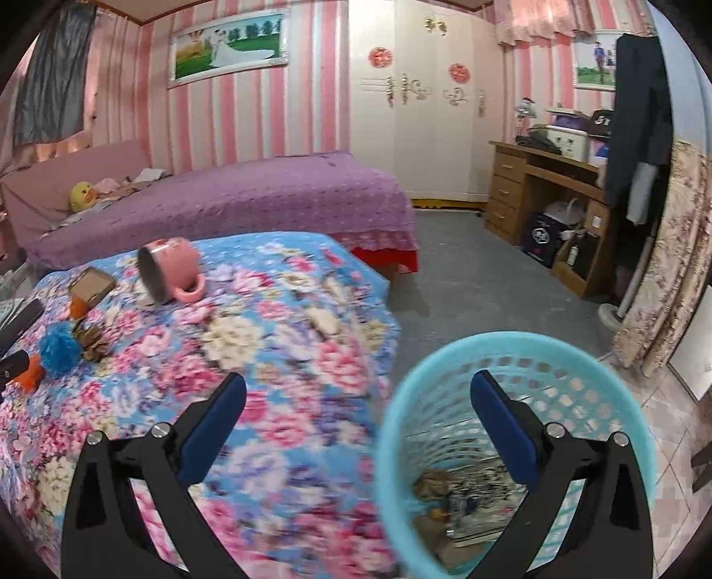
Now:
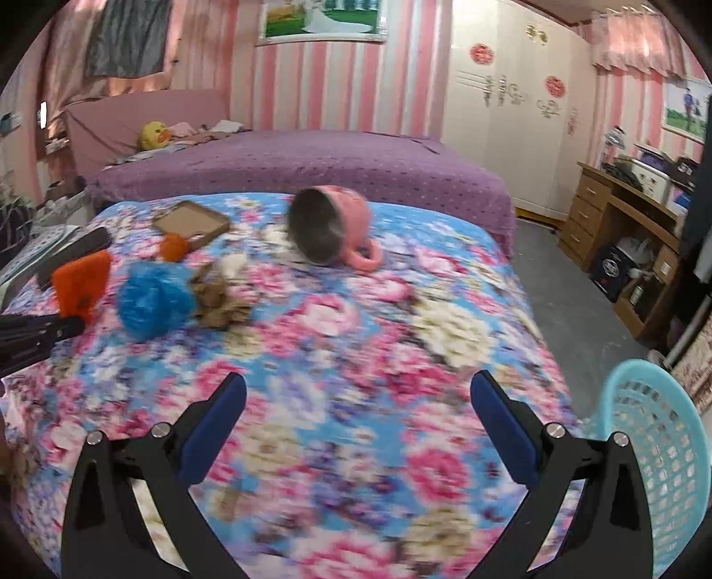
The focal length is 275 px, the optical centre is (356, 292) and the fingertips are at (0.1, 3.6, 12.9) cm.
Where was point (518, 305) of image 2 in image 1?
[320, 304]
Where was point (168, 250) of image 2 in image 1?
[75, 311]
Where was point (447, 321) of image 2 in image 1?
[227, 332]
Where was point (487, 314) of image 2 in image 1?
[268, 320]
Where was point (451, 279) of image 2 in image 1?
[252, 295]
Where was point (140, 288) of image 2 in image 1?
[48, 340]
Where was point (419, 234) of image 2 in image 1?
[246, 259]
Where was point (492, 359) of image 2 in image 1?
[256, 359]
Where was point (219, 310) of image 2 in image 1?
[90, 348]
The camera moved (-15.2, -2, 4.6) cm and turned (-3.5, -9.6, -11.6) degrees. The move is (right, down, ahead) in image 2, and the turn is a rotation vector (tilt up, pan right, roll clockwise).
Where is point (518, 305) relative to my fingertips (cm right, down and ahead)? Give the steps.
In image 1: (320, 304)
Lens distortion: too large to triangulate
Depth by eye ~ 24.3 cm
Right of the camera ~ 16.3 cm
Down from the camera ~ 1.3 cm
Offset = (right, down, depth) - fingertips = (16.3, 1.3, 24.3) - (0.1, 3.6, 12.9) = (16.2, -2.3, 11.4) cm
Would the fingertips close on that exact spot? no
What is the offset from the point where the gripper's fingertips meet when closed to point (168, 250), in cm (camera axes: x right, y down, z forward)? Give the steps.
In image 1: (75, 311)
Lens distortion: too large to triangulate
Depth by eye ~ 25.0 cm
Right of the camera ~ -20.8 cm
Down from the camera ~ -4.7 cm
Offset = (right, down, depth) - fingertips = (-20.8, -4.7, 25.0) - (0.1, 3.6, 12.9) = (-20.9, -8.3, 12.1) cm
Would the fingertips close on that exact spot? no
